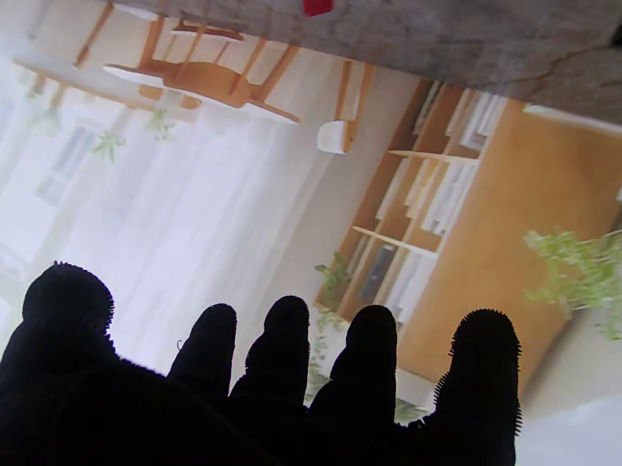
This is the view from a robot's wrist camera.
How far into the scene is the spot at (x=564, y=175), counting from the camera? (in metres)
Roughly 0.460 meters from the viewpoint.
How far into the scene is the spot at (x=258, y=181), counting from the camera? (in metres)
Roughly 0.509 meters from the viewpoint.
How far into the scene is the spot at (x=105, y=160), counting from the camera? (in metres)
Roughly 0.568 meters from the viewpoint.
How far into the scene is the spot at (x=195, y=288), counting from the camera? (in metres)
Roughly 0.497 meters from the viewpoint.
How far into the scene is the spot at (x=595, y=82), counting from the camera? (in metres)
Roughly 0.375 meters from the viewpoint.
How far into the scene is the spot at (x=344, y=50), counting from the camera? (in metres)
Roughly 0.501 meters from the viewpoint.
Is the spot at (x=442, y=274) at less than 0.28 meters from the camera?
No
